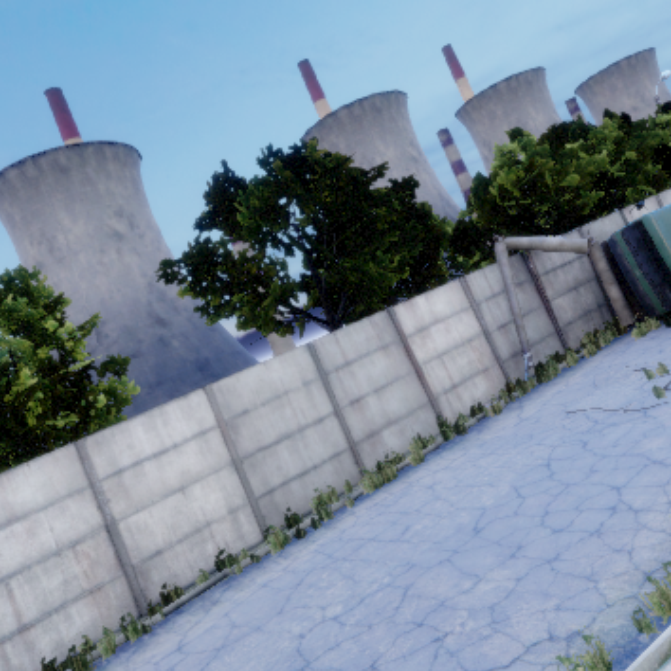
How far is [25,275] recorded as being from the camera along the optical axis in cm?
1422

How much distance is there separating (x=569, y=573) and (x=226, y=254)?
1364 centimetres

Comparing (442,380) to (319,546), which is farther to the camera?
(442,380)

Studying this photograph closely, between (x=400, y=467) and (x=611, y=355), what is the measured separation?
7.31 m

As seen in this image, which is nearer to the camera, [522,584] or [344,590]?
[522,584]

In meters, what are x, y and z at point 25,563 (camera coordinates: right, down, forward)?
(-5.88, 4.28, 11.92)

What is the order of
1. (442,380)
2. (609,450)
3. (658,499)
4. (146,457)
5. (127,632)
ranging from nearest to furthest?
(658,499)
(609,450)
(127,632)
(146,457)
(442,380)

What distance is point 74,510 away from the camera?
12466 millimetres

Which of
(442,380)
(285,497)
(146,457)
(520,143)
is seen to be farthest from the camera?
(520,143)

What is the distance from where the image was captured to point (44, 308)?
14.5 metres

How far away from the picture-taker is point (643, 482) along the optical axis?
9.04m

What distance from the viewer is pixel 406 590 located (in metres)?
8.94

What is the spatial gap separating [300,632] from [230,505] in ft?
17.1

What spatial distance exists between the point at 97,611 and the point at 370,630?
670 centimetres

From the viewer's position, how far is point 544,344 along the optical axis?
775 inches

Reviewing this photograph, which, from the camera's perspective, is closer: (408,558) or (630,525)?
(630,525)

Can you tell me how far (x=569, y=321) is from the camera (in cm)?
2036

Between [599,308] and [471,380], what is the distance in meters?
6.61

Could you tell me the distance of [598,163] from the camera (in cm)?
2508

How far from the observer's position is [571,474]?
10.4m

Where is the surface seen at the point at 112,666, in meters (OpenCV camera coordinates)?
(-3.79, 5.57, 10.86)

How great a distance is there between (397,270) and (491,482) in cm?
994

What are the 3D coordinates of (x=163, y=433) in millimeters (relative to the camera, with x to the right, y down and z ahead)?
(-3770, 2094, 13545)
